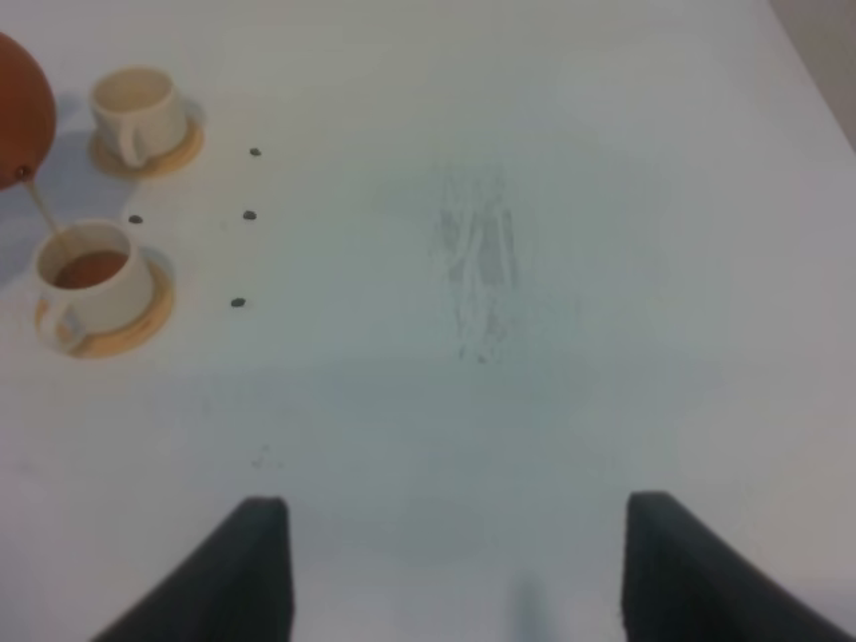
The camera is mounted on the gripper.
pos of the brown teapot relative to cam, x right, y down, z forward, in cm (-19.0, -10.3, 39.0)
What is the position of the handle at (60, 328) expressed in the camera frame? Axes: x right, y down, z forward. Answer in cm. (-18.7, 0.1, 41.7)
